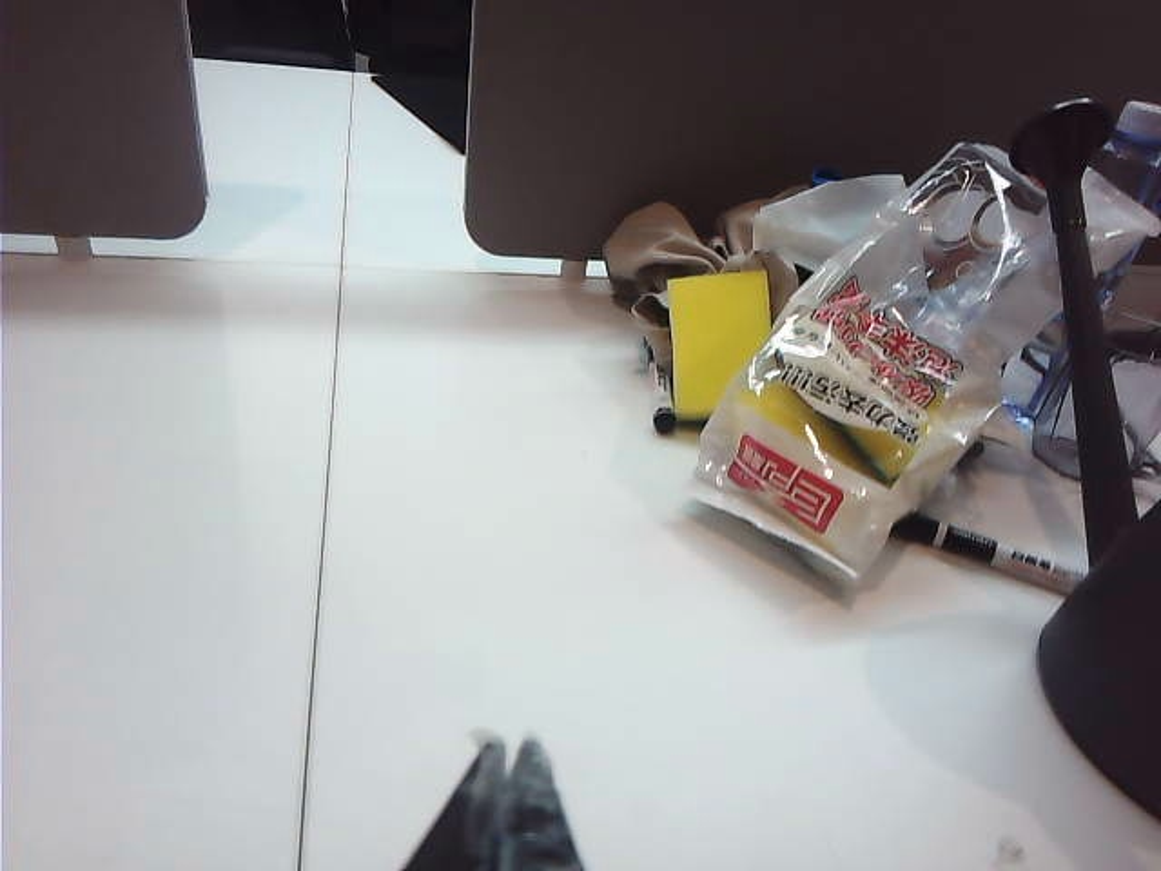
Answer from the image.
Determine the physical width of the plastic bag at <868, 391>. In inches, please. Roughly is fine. 5 in, roughly.
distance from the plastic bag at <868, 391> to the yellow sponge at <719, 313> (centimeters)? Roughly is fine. Best guess: 14 cm.
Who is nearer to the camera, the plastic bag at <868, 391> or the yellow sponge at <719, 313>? Looks like the plastic bag.
